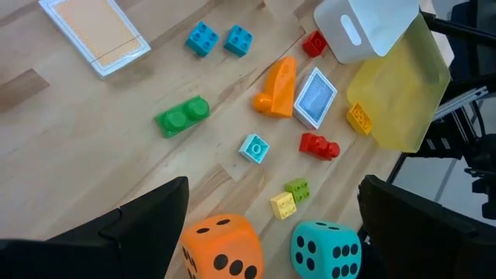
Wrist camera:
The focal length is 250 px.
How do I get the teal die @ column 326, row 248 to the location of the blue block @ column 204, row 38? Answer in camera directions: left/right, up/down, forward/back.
Left: 17.0 cm / up: 29.0 cm / back: 1.9 cm.
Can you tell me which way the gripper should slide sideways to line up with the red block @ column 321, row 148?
Right.
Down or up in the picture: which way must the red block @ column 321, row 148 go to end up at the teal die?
Down.
